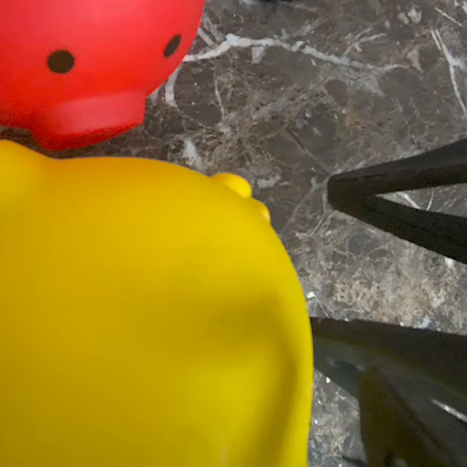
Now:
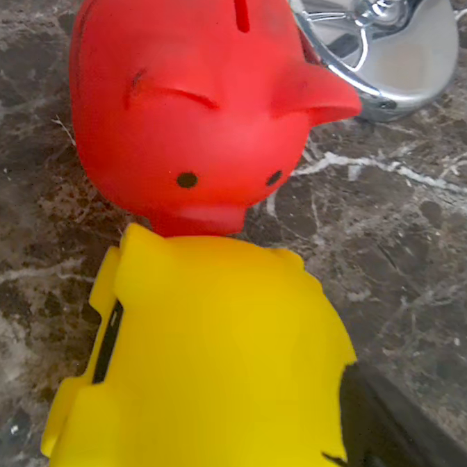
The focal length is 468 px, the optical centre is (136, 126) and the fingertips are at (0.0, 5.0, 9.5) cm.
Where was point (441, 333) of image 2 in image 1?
[351, 210]
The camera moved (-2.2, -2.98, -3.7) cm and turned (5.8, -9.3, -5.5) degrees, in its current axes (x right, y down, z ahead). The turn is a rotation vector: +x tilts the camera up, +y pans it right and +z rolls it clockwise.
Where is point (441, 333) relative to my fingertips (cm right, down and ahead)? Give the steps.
Match in image 1: (351, 210)
Lens distortion: small, but non-square pixels can throw off triangulation
Depth by eye ~ 27.0 cm
Right of the camera ~ 17.7 cm
Down from the camera ~ 11.2 cm
Offset = (right, down, depth) - fingertips = (17.7, 11.2, 27.0) - (0.0, 5.0, 9.5) = (17.7, 6.2, 17.5) cm
Is that point where the fingertips would close? no
